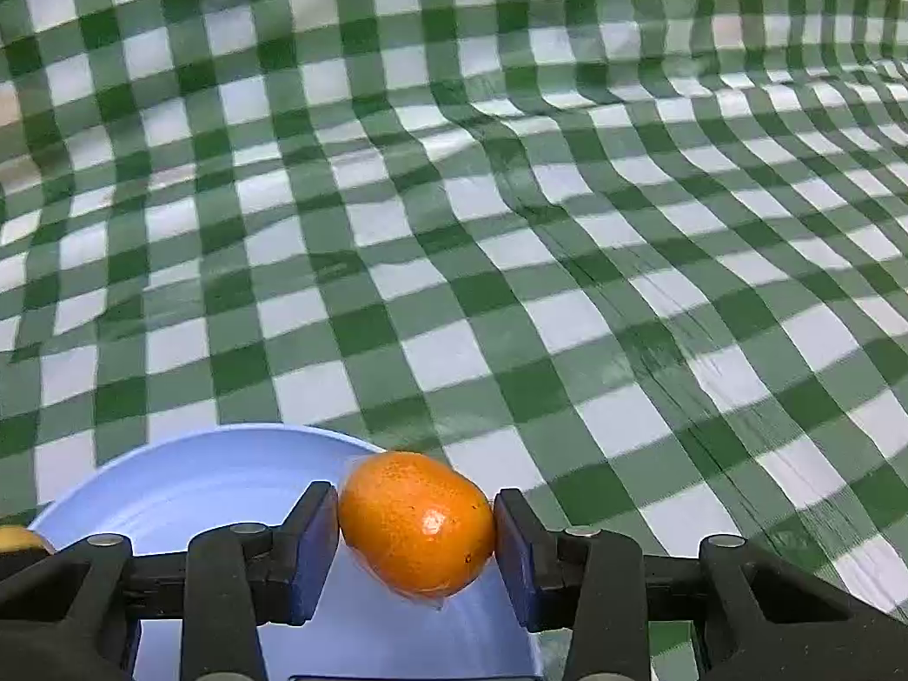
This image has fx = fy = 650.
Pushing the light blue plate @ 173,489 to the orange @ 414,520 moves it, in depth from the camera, closer
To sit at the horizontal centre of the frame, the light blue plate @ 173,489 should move right.
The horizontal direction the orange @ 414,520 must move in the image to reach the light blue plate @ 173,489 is left.
